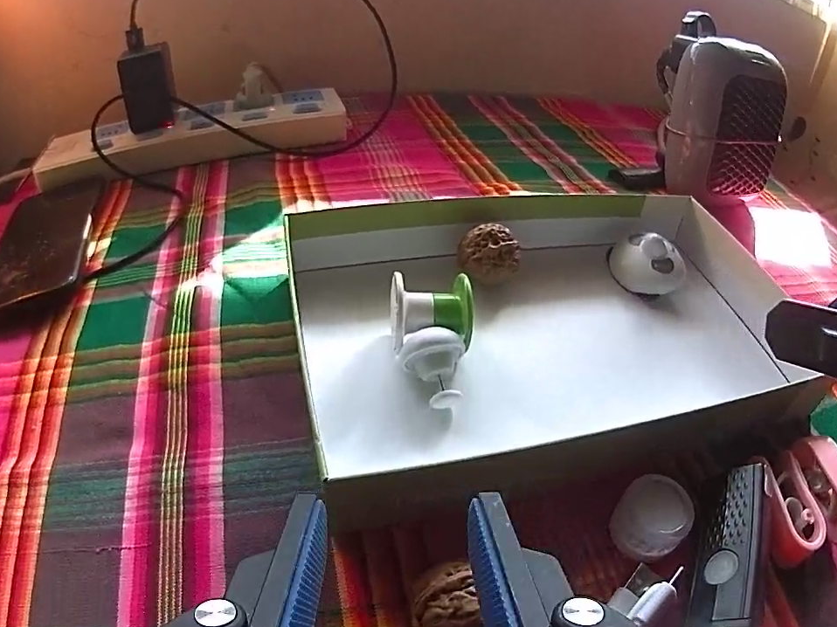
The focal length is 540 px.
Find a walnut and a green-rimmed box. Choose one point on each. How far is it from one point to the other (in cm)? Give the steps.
Walnut: pixel (489, 253), depth ≈ 24.5 cm
Green-rimmed box: pixel (581, 375), depth ≈ 22.5 cm
Gap in the image plane ≈ 6.8 cm
Depth gap = 24.5 - 22.5 = 2.0 cm
Total distance = √(gap in the image plane² + depth gap²) = √(6.8² + 2.0²) = 7.1 cm
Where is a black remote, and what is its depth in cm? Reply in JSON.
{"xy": [732, 545], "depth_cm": 14.4}
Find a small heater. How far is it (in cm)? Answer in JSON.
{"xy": [727, 92], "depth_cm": 27.5}
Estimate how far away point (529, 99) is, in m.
0.50
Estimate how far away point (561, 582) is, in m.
0.09
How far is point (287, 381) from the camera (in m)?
0.22
